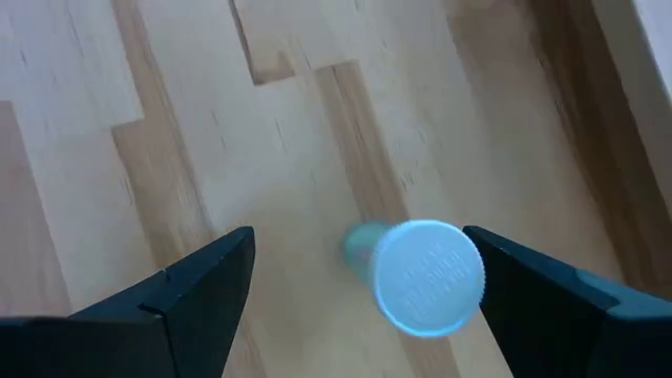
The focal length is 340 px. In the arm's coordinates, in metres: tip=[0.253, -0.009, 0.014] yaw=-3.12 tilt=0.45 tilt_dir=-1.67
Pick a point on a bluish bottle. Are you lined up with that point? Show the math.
Bluish bottle: at (429, 277)
Where the gripper would land: (368, 248)
Offset right in the image ≈ 0.010 m
Offset up in the image ≈ -0.004 m
Image right, in the arm's axes = (cos(yaw), sin(yaw)) = (cos(-3.12), sin(-3.12)) = (-1.000, -0.022)
Image up, in the arm's axes = (-sin(yaw), cos(yaw)) = (0.022, -1.000)
Move = offset right · image right + offset up · image up = 0.010 · (-1.000, -0.022) + (-0.004) · (0.022, -1.000) = (-0.010, 0.004) m
Goal = tip + move = (0.253, -0.009) + (-0.010, 0.004) = (0.243, -0.005) m
Distance to move = √((-0.010)² + 0.004²) = 0.011 m
Lined up (within 0.02 m)? 0.011 < 0.02, so yes
